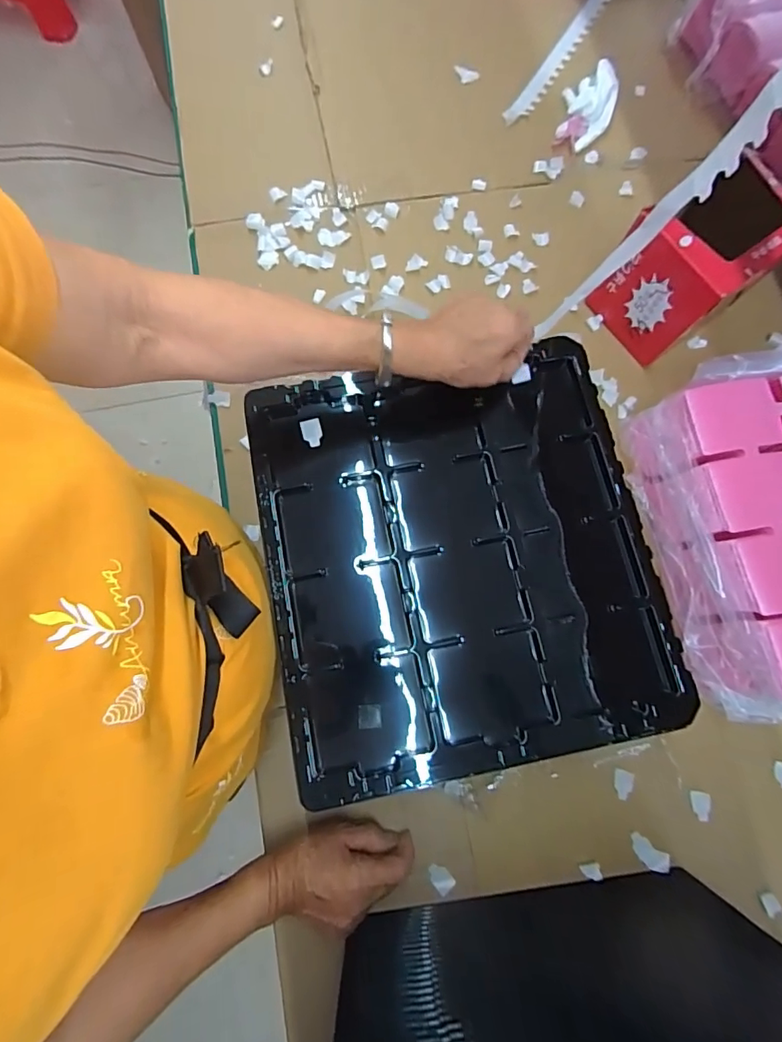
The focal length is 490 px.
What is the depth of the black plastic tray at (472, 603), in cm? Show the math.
Edges: (356, 376), (428, 788)
True size ≈ 39.8 cm
Size in pixels = √((428 − 356)² + (788 − 376)²) = 418 px
Depth = focal length × true size ÷ size in pixels = 490 × 39.8 ÷ 418 = 46.7 cm
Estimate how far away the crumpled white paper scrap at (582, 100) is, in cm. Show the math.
Edges: (600, 59), (582, 151)
True size ≈ 13.5 cm
Size in pixels = √((600 − 582)² + (151 − 59)²) = 94 px
Depth = focal length × true size ÷ size in pixels = 490 × 13.5 ÷ 94 = 70.4 cm
